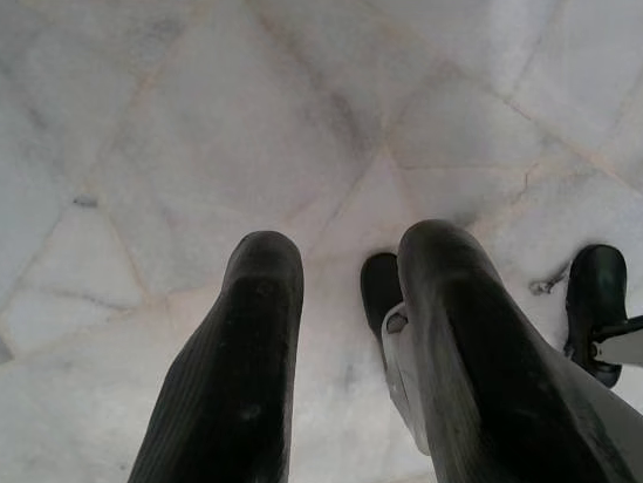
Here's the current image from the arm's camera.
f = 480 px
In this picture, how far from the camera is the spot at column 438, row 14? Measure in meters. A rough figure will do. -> 0.65 m.
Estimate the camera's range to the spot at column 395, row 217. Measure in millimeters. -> 651 mm.
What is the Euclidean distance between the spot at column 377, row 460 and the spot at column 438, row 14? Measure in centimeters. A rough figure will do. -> 62 cm.
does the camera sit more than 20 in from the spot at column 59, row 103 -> Yes.
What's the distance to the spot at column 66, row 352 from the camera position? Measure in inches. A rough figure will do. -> 26 in.
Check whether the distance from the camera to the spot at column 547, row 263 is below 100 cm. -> Yes.
